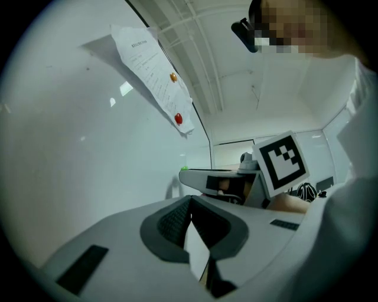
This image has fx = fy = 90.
Query: How far are pixel <219, 192> and the small orange round magnet located at <173, 77> from each other? Answer in centimetres. Just the number.
Result: 31.4
Query: distance from camera to the small orange round magnet located at <173, 77>? Answer in centimetres. Just the number.
Result: 22.1
Query: Tell me if pixel <264, 164> is nearer to the camera than 20 cm.
Result: Yep.
